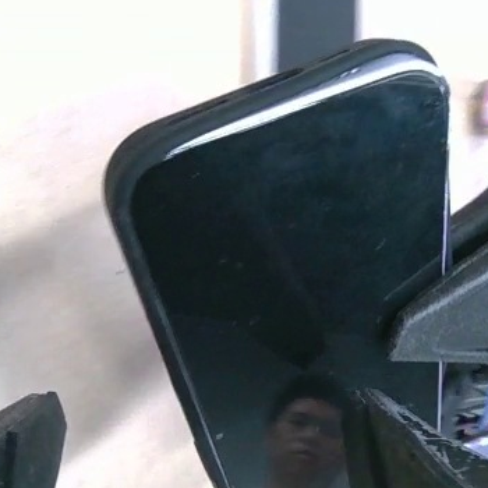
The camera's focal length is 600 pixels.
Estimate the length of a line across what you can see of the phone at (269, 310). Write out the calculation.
Actual size ≈ 7.3 cm
Endpoints: (162, 352), (446, 243)
Apparent size = √((446 − 162)² + (352 − 243)²) = 304 px
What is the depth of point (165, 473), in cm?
25.8
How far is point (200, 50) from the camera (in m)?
0.230
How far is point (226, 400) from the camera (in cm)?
14.6
